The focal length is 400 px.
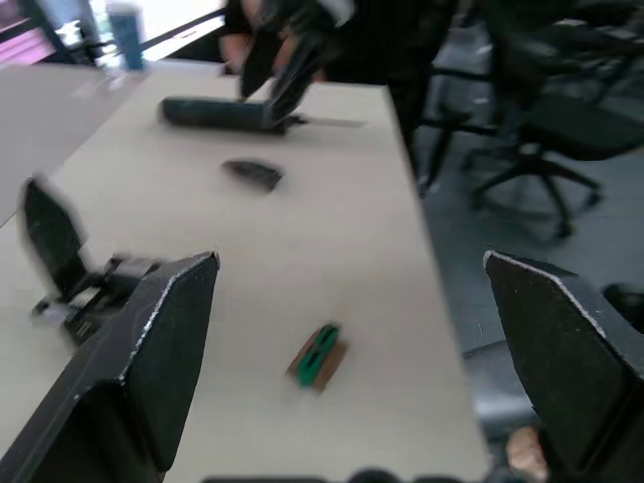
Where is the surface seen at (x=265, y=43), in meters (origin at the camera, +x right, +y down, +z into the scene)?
(-0.046, -0.160, 0.327)

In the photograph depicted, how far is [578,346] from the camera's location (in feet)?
0.224

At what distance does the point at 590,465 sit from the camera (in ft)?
0.219

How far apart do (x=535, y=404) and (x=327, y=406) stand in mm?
184

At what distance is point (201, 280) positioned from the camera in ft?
0.296

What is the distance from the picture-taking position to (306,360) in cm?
25.9

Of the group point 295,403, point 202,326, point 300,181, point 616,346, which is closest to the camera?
point 616,346

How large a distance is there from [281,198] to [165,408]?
0.348 metres

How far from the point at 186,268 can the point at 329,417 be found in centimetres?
19.1

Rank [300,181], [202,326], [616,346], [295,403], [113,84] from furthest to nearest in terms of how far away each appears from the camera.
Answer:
[113,84]
[300,181]
[295,403]
[202,326]
[616,346]

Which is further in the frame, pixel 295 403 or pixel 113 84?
pixel 113 84

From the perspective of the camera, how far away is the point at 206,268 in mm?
94

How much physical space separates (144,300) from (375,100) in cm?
60.1

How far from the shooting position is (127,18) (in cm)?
102.7

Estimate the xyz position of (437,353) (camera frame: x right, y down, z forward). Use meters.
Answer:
(0.081, 0.081, 0.279)

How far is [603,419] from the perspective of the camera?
0.208 feet

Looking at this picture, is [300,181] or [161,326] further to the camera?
[300,181]

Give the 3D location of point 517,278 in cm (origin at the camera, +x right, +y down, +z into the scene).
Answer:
(4.3, 0.9, 8.8)

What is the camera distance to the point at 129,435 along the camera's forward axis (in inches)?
2.46

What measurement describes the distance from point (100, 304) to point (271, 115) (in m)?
0.198

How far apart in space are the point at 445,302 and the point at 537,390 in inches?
9.58

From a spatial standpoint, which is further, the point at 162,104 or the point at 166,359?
the point at 162,104

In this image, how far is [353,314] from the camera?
30.2 centimetres
